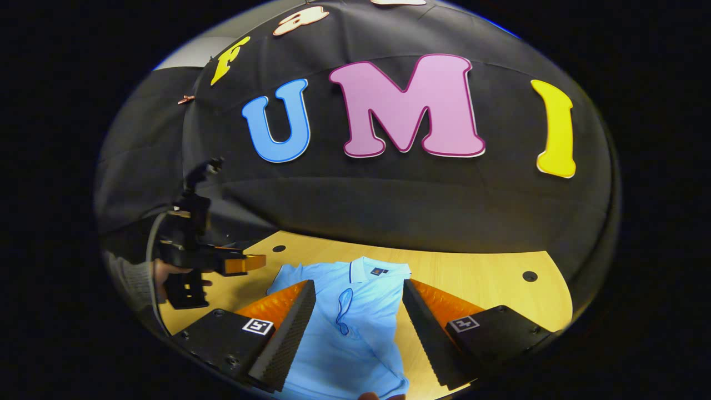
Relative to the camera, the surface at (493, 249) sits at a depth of 0.427 metres.
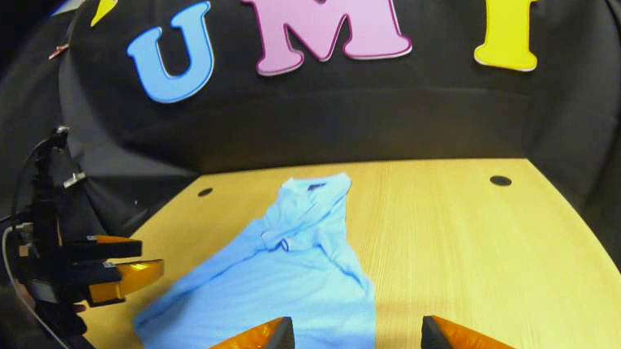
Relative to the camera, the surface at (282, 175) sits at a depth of 0.740 metres.
